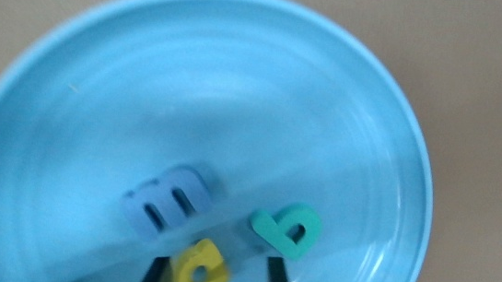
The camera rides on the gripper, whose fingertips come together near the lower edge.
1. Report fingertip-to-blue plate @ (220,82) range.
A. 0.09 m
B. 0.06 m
A
